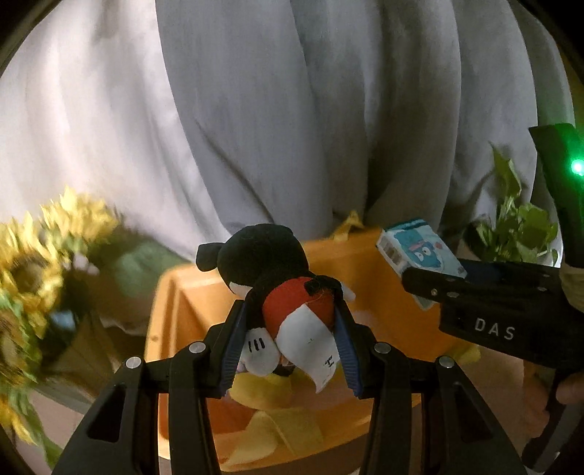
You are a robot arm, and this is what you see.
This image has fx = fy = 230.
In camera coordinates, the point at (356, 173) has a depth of 24.4 cm.
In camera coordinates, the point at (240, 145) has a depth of 19.7 cm.
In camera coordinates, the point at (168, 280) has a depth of 20.8 cm.
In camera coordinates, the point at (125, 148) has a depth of 15.7 cm.
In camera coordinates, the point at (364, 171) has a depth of 24.6 cm.
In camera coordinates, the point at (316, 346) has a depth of 10.0 cm.
